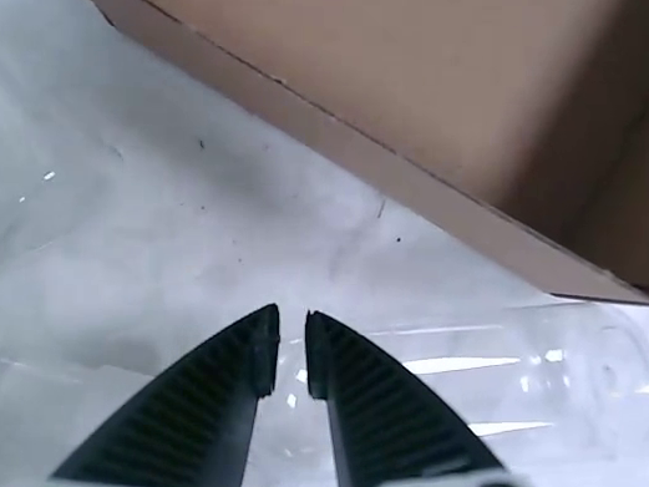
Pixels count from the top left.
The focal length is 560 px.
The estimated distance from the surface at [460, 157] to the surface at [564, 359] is 71 millimeters.
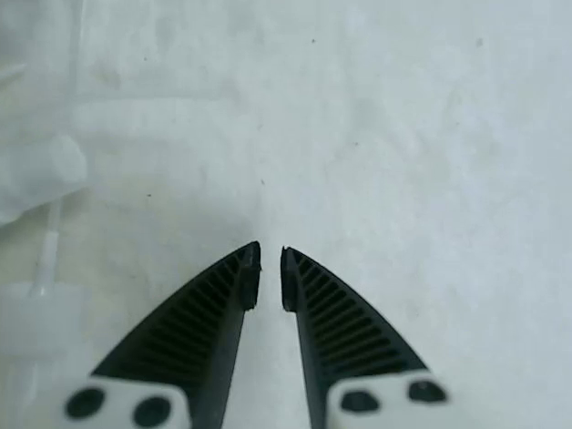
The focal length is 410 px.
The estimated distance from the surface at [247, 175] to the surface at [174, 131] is 33 millimeters.
